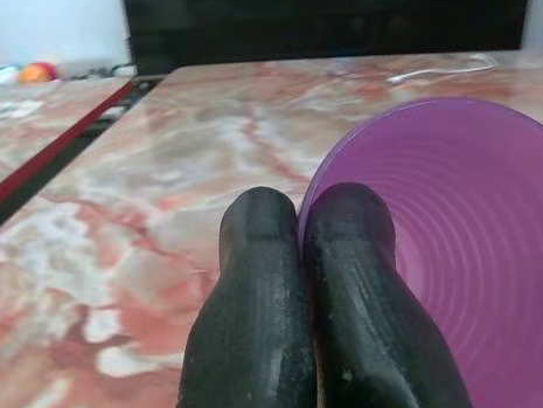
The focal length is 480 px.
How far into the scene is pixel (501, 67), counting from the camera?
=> About 29.7 inches
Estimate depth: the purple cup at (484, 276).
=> About 5.4 inches
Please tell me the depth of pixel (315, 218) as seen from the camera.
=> About 3.6 inches
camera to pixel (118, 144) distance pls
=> About 22.0 inches
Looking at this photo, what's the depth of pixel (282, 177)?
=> About 17.6 inches
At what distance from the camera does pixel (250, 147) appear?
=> About 20.4 inches
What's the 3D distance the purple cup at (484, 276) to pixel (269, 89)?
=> About 24.6 inches
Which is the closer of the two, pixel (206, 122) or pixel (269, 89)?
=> Pixel (206, 122)
